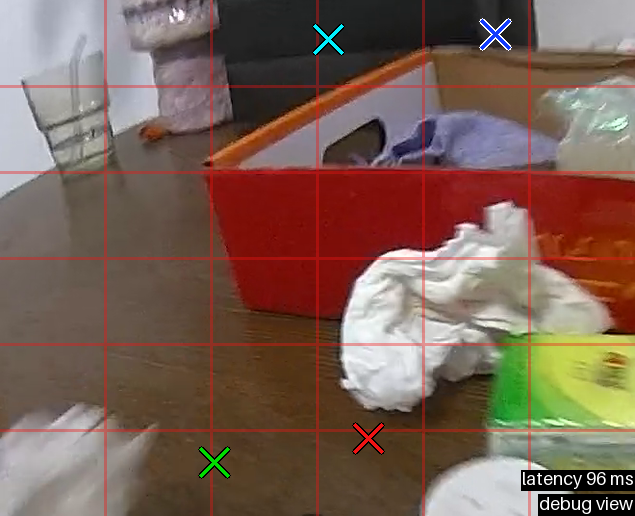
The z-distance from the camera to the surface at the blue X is 512 millimetres.
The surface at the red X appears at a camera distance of 229 millimetres.
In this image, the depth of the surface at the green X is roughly 236 millimetres.
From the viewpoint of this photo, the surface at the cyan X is 571 millimetres away.
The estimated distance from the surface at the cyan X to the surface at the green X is 418 millimetres.
